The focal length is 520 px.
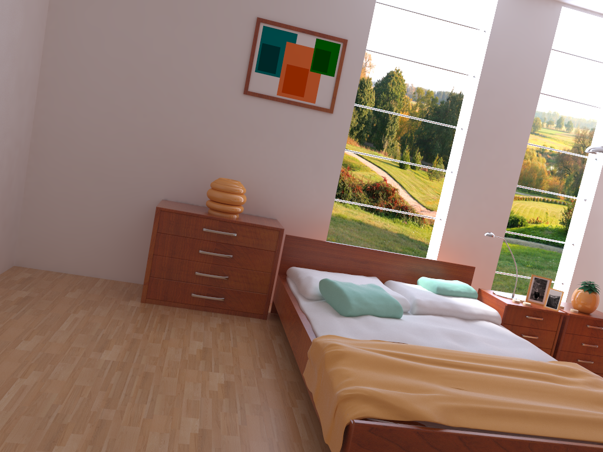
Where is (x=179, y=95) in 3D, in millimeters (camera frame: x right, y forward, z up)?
(-822, 3530, 882)

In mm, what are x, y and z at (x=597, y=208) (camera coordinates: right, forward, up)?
(2377, 4195, 144)

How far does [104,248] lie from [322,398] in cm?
220

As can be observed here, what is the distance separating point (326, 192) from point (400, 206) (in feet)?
8.14

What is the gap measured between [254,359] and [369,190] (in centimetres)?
360

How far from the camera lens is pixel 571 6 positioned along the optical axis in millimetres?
3894

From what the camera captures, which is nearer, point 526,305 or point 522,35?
point 526,305

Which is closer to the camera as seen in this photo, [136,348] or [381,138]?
[136,348]

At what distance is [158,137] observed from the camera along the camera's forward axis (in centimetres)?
355

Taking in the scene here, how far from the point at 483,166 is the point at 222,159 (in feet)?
6.46

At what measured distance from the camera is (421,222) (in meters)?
6.12

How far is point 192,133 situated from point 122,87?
0.53 m

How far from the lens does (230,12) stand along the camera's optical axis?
3.50 m

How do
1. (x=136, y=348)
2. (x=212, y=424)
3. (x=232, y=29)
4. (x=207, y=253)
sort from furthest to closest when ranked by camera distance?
(x=232, y=29)
(x=207, y=253)
(x=136, y=348)
(x=212, y=424)

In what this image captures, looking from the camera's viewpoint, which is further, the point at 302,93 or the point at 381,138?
the point at 381,138

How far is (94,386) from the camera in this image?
215 centimetres

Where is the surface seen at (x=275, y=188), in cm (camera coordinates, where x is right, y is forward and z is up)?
(-18, 374, 27)

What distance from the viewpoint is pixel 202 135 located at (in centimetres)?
360

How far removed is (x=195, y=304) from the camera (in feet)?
11.0

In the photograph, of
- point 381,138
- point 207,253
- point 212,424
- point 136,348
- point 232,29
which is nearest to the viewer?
point 212,424

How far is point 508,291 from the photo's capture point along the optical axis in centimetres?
613

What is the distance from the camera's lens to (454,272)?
3.80m

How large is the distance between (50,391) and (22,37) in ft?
6.75
